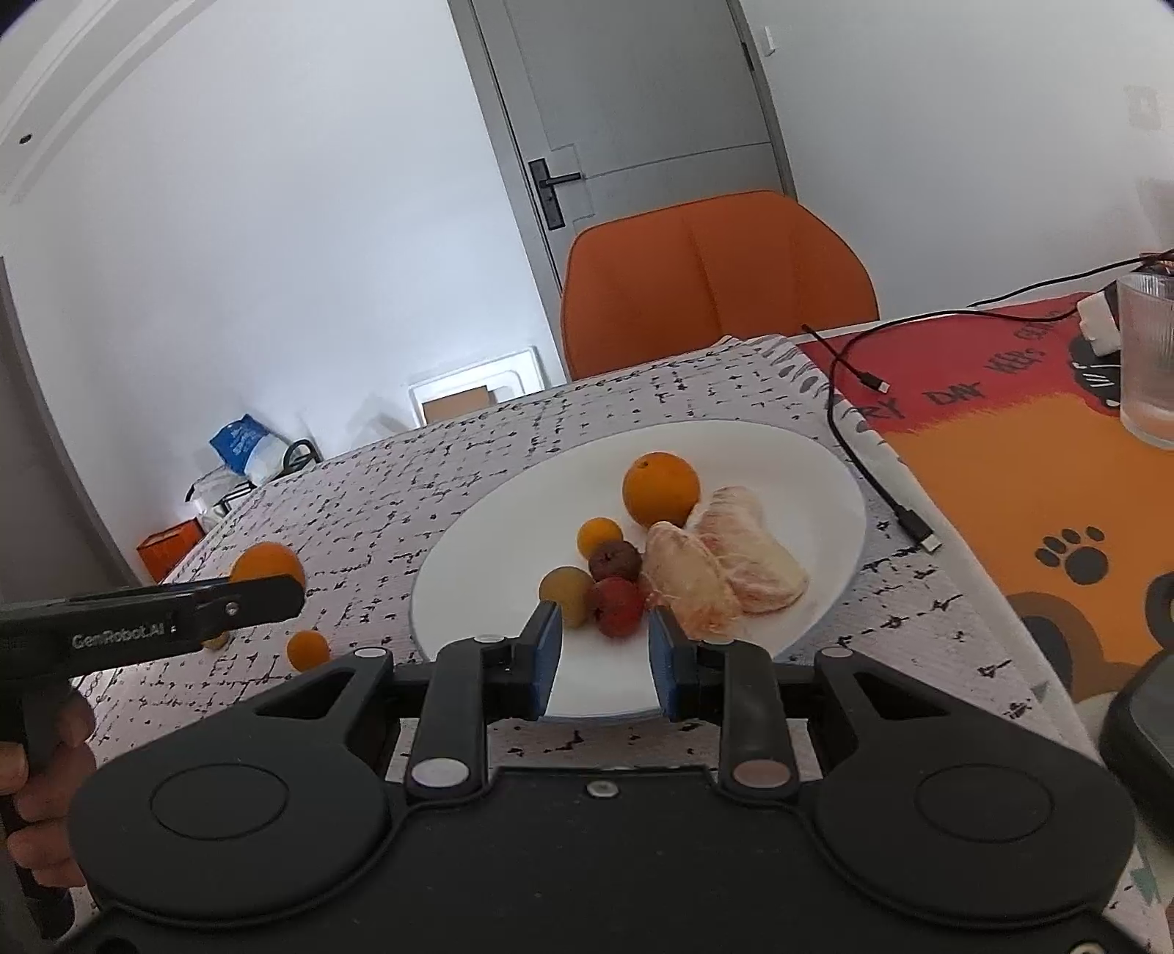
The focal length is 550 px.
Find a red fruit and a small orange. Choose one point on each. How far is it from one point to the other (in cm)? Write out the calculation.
Red fruit: at (613, 601), depth ~ 22.2 cm
Small orange: at (662, 488), depth ~ 27.1 cm
Offset across the image ~ 5.2 cm
Depth offset = 27.1 - 22.2 = 4.9 cm
Total distance = sqrt(offset across the image**2 + depth offset**2) = sqrt(5.2**2 + 4.9**2) = 7.1 cm
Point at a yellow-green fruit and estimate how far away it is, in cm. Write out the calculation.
Pixel: (569, 584)
Edge pixels: (538, 590), (585, 600)
Size in the image = sqrt((585 - 538)**2 + (600 - 590)**2) = 48 px
Physical size ~ 2.1 cm
Depth = focal length * physical size / size in the image = 550 * 2.1 / 48 = 24.1 cm
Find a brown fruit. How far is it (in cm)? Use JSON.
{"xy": [613, 558], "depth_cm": 24.4}
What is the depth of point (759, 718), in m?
0.069
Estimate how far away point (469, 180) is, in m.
1.492
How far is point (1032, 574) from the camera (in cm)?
18.7
